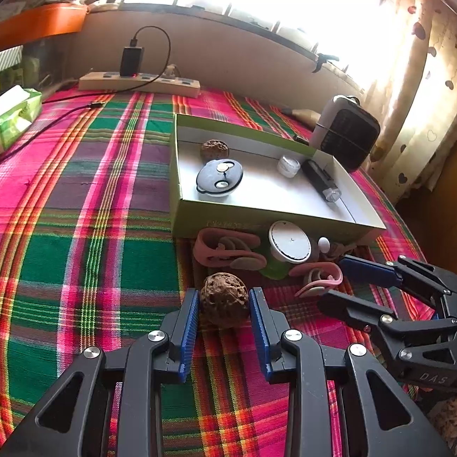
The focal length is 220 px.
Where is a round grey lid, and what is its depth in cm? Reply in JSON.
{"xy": [220, 176], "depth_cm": 17.7}
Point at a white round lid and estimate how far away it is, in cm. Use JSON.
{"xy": [288, 243], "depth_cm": 14.0}
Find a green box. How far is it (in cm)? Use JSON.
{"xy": [258, 218], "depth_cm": 14.5}
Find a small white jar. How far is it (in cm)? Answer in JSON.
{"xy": [288, 165], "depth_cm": 24.7}
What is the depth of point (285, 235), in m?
0.143
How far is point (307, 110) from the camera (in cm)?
49.9
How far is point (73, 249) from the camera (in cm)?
12.0
